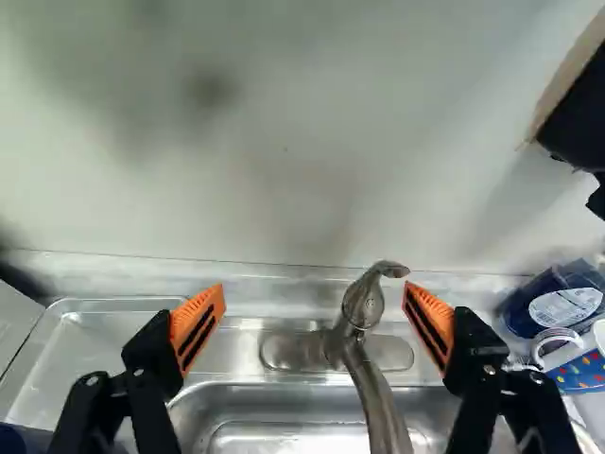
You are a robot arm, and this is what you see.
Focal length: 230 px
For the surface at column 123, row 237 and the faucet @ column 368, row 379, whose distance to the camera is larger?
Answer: The surface at column 123, row 237
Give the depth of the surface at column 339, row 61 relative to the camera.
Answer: 175 mm
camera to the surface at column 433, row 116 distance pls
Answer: 206 mm
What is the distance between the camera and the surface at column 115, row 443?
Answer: 276 mm
